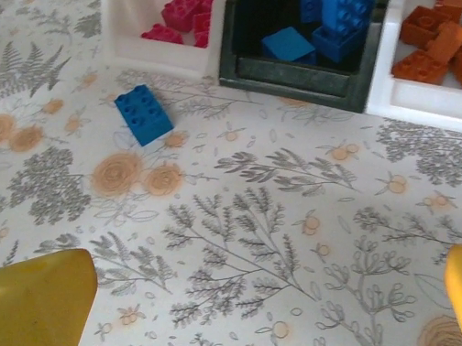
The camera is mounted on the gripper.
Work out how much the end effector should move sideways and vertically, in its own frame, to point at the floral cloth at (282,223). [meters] 0.012 to the right, then 0.093 down
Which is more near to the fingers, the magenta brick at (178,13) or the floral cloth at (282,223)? floral cloth
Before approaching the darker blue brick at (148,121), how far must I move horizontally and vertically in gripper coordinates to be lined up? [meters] 0.097 to the left, then 0.047 down
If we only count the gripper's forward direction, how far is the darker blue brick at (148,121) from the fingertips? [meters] 0.201
